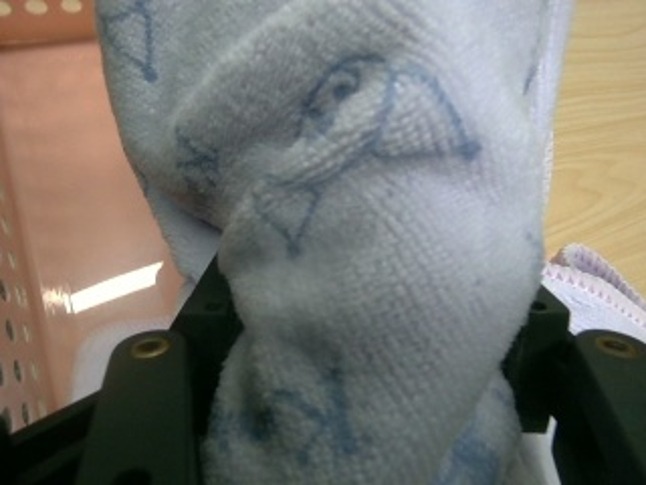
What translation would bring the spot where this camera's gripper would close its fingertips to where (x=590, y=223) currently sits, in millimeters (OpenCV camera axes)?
(183, -20, 202)

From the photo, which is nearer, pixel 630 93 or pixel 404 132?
pixel 404 132

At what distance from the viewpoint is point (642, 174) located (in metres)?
0.346

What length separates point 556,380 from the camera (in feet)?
0.249

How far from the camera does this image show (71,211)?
0.204 metres

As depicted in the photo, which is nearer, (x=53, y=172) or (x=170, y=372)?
(x=170, y=372)

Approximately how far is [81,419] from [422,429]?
5.1 cm

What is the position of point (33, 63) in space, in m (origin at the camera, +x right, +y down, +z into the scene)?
(-0.145, -0.090, 0.214)

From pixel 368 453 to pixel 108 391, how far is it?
0.037 metres

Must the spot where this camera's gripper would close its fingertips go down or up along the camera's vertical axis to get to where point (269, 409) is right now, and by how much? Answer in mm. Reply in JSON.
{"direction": "down", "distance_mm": 17}

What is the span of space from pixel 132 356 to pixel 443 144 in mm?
56

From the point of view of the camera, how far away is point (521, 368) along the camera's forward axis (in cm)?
7.7

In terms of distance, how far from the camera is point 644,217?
33.5 cm

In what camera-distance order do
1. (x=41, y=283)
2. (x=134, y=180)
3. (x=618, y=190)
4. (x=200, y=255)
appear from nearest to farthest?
(x=200, y=255), (x=41, y=283), (x=134, y=180), (x=618, y=190)

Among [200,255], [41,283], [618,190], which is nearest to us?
[200,255]

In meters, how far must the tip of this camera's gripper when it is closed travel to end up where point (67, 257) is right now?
0.153

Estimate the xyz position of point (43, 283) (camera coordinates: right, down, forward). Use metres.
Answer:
(-0.126, 0.019, 0.193)

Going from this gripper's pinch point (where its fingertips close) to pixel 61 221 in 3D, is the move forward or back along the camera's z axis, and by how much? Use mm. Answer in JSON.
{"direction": "forward", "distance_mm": 89}

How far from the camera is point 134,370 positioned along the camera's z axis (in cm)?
6.5

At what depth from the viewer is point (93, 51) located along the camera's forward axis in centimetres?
22.5

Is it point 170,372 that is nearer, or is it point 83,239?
point 170,372

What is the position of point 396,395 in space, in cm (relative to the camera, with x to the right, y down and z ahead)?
(1.0, 2.0, 5.8)

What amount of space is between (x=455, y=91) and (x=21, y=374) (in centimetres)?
17.9

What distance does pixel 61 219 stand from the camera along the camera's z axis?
0.663ft

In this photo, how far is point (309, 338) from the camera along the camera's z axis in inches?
2.38

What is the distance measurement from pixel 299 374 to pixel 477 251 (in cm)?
2.9

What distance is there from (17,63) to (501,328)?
253mm
